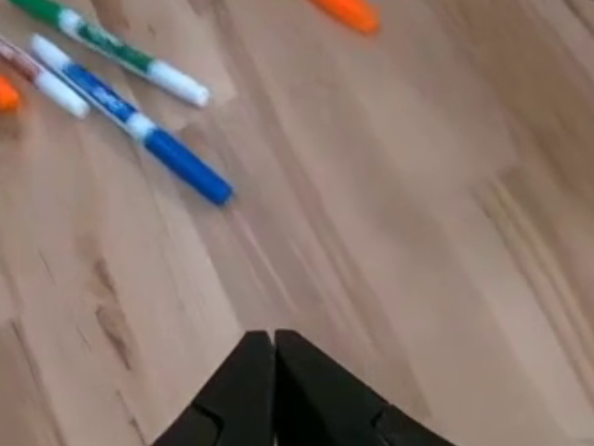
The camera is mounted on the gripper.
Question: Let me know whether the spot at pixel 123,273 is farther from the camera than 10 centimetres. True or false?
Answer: True.

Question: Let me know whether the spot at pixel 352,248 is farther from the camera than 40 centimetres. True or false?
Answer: False.

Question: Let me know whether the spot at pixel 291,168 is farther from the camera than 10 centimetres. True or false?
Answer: True.

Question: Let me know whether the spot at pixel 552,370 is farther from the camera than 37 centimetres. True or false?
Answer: False.

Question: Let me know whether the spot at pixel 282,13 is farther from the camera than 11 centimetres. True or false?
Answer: True.

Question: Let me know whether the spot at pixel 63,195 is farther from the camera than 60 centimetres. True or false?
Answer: False.

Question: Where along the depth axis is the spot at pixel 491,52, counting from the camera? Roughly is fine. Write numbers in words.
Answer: Twenty-five centimetres.

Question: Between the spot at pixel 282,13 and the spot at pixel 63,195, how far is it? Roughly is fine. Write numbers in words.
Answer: Thirteen centimetres.

